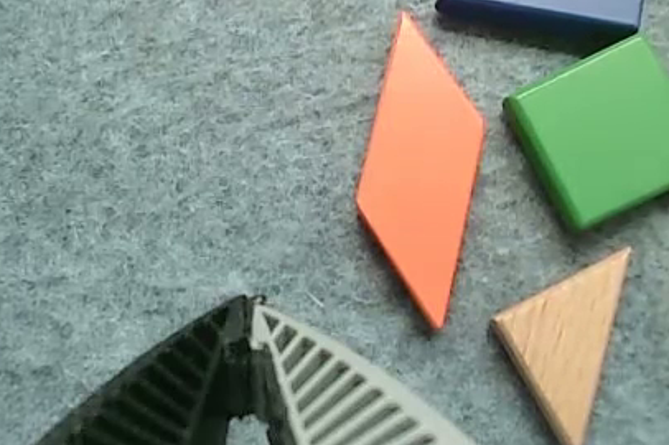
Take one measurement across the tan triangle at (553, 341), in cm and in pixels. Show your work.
Actual size ≈ 2.4 cm
Endpoints: (495, 327), (604, 353)
Apparent size = √((604 − 495)² + (353 − 327)²) = 112 px
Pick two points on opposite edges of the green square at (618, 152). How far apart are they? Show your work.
Actual size ≈ 3.4 cm
Endpoints: (576, 65), (642, 201)
Apparent size = √((642 − 576)² + (201 − 65)²) = 151 px
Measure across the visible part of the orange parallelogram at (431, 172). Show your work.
Actual size ≈ 2.5 cm
Endpoints: (364, 158), (473, 182)
Apparent size = √((473 − 364)² + (182 − 158)²) = 112 px
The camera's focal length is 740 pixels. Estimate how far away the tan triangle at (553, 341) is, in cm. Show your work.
Distance from the camera = focal length × actual size ÷ apparent size = 740 × 2.4 ÷ 112 = 15.9 cm
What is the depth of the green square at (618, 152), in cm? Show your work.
Distance from the camera = focal length × actual size ÷ apparent size = 740 × 3.4 ÷ 151 = 16.7 cm
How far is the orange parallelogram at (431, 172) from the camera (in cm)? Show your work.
Distance from the camera = focal length × actual size ÷ apparent size = 740 × 2.5 ÷ 112 = 16.5 cm
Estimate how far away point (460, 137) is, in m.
0.17
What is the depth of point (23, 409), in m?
0.18
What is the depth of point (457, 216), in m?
0.17
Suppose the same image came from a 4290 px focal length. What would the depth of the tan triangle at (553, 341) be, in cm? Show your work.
Distance from the camera = focal length × actual size ÷ apparent size = 4290 × 2.4 ÷ 112 = 91.9 cm
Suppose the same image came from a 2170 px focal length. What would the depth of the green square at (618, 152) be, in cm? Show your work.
Distance from the camera = focal length × actual size ÷ apparent size = 2170 × 3.4 ÷ 151 = 48.9 cm
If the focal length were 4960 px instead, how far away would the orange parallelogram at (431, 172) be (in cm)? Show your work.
Distance from the camera = focal length × actual size ÷ apparent size = 4960 × 2.5 ÷ 112 = 110.7 cm
